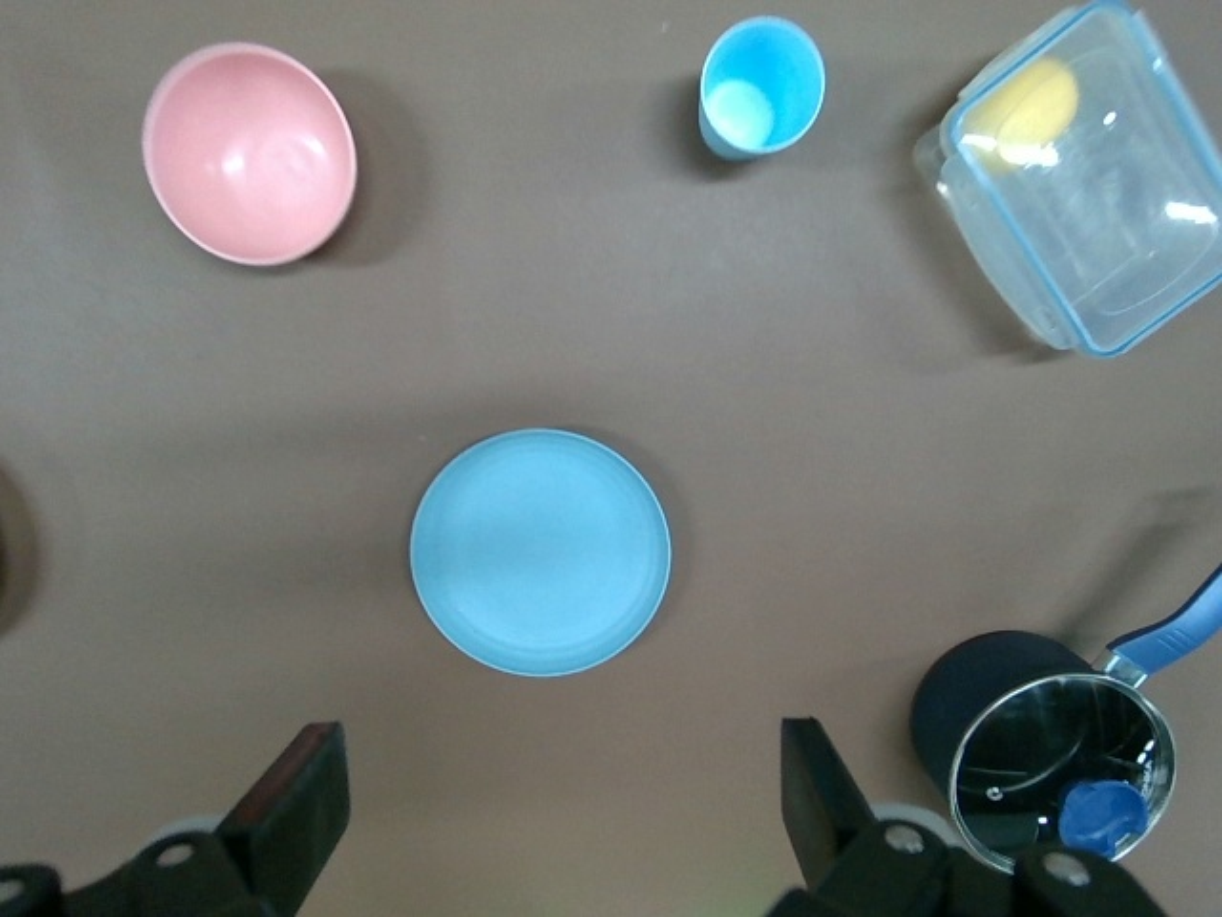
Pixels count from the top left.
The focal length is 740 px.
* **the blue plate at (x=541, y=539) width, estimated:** 202 mm.
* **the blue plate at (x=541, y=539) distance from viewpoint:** 586 mm.
